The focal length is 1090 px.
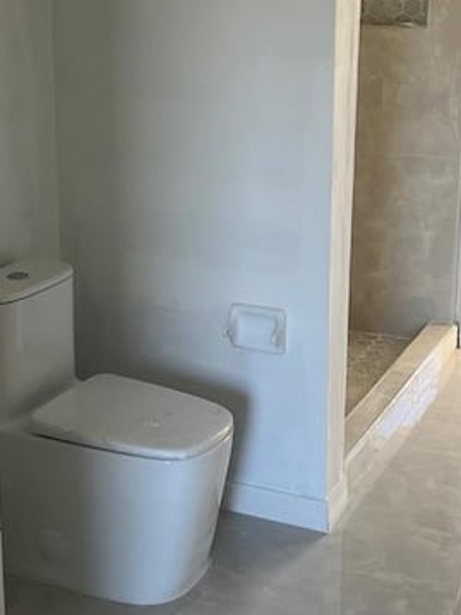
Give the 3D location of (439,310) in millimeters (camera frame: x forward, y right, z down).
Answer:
(4413, 846, 11)

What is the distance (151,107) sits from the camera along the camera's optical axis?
291 cm

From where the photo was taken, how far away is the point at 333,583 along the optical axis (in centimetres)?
276

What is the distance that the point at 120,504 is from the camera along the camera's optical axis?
256 centimetres

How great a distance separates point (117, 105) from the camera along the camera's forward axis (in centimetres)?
295

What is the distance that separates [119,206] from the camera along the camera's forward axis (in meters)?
3.04

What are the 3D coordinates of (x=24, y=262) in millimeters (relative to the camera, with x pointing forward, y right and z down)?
(2840, -540, -118)

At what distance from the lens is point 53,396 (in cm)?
276

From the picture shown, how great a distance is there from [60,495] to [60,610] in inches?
10.7

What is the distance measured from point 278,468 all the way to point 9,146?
45.1 inches

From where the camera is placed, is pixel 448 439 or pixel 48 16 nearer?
pixel 48 16

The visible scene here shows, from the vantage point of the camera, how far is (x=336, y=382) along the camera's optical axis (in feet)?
9.72

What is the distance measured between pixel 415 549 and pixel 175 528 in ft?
2.37

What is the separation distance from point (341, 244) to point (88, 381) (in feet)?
2.48

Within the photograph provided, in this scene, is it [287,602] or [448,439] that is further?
[448,439]

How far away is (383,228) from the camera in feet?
14.4

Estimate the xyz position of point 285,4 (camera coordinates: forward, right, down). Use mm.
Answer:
(2666, 137, -757)

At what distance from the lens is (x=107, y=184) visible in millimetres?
3037

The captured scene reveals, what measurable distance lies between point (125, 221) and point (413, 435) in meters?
1.29

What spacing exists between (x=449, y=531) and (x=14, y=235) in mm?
1444

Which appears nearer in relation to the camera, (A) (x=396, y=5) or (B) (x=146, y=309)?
(B) (x=146, y=309)
